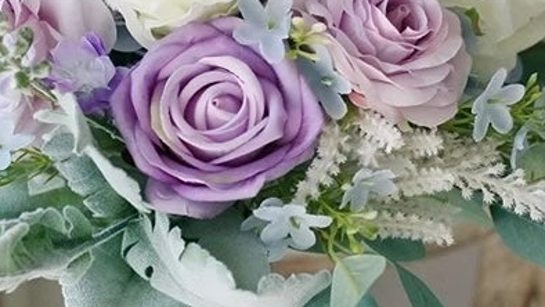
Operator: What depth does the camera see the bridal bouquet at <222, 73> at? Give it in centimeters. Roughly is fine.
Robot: It's about 69 centimeters away.
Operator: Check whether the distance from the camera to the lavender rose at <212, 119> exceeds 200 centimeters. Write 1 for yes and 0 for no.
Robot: 0
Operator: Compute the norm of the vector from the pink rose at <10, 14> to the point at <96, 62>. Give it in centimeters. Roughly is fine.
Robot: ~4 centimeters
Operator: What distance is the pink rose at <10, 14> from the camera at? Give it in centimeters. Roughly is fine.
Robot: It's roughly 69 centimeters from the lens.
